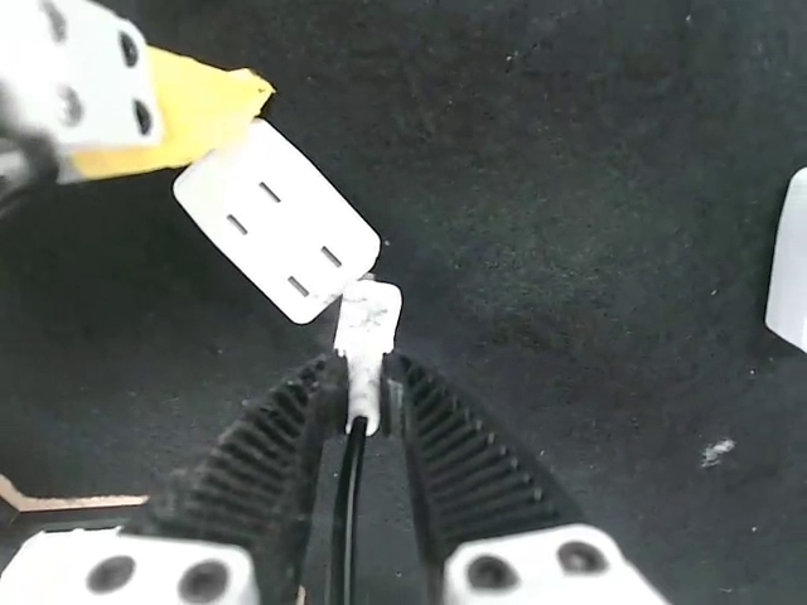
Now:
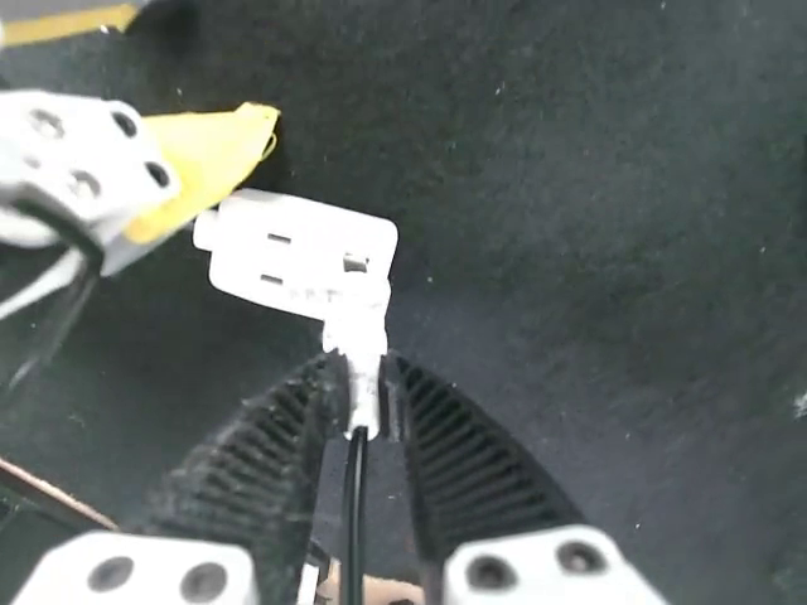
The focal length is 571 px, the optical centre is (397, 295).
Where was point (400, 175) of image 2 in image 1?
[383, 120]
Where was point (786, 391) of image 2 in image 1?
[699, 438]
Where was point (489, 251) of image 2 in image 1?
[454, 227]
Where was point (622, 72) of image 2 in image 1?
[632, 75]
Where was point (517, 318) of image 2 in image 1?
[464, 306]
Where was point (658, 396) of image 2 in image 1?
[580, 419]
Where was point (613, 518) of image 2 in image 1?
hidden
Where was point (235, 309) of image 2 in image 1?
[158, 222]
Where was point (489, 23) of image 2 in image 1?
out of view
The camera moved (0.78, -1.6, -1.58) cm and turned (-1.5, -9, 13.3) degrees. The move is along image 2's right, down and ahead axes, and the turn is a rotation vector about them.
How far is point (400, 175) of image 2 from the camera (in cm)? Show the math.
Same point in image 1: (383, 120)
Lens distortion: small
With the camera's turn undone = (383, 120) rotated by (1.5, 9, -13.3) degrees = (430, 101)
Shift in y = 101 − 175 = -74 px
Pixels from centre = 101 − 295 = -194 px
Depth = (focal length × move down − pixels from centre × move ahead) / shift = (571 × (-1.6) − (-194) × (-1.58)) / (-74) = (-913.6 − 306.52) / (-74) = -1220.12 / (-74) = 16.5 cm
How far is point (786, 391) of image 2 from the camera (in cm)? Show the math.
Same point in image 1: (699, 438)
Lens distortion: small
With the camera's turn undone = (699, 438) rotated by (1.5, 9, -13.3) degrees = (850, 345)
Shift in x = 850 − 786 = 64 px
Pixels from centre = 850 − 397 = 453 px
Depth = (focal length × move right − pixels from centre × move ahead) / shift = (571 × 0.78 − 453 × (-1.58)) / 64 = (445.38 − (-715.74)) / 64 = 1161.12 / 64 = 18.1 cm
